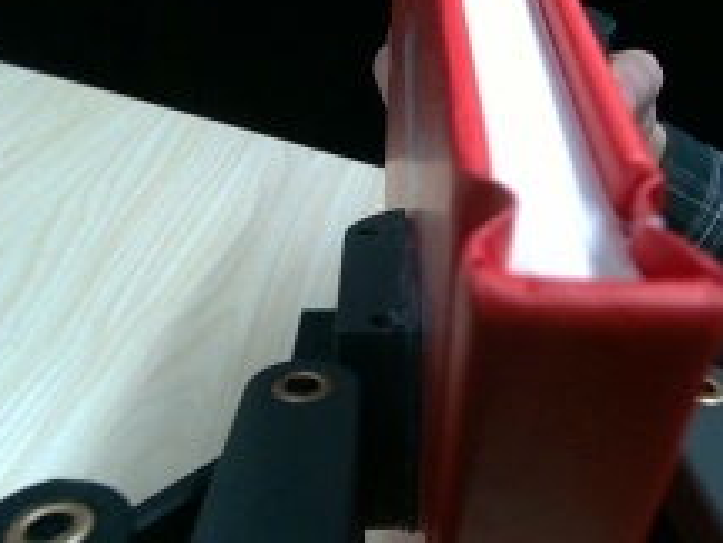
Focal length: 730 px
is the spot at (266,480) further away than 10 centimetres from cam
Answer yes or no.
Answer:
no
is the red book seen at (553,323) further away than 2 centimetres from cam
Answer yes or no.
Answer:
yes
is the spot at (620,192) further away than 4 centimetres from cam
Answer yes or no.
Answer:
yes
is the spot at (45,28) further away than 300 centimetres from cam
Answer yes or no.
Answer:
no
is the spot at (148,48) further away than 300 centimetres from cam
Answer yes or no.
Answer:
no
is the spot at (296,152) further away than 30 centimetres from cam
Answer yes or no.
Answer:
yes
